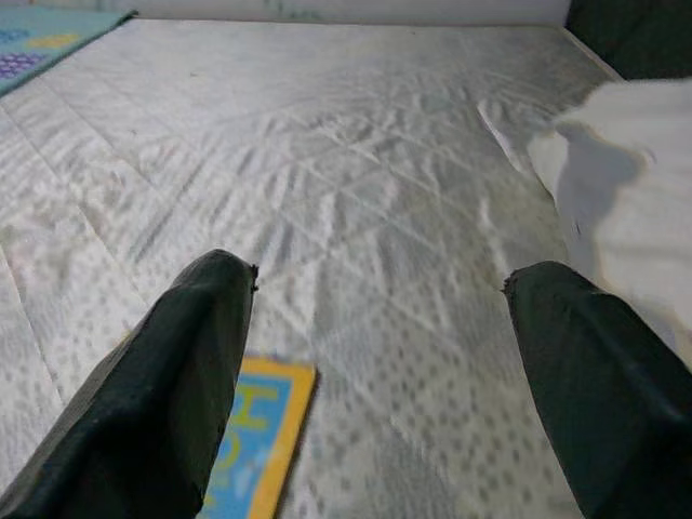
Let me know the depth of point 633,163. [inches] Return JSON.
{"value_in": 16.7}
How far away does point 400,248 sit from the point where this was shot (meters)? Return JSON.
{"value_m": 0.521}
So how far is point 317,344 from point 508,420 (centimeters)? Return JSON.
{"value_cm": 17.6}
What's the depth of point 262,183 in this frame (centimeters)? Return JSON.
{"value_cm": 62.2}
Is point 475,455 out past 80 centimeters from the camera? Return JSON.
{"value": false}
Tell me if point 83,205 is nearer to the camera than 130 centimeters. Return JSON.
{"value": true}
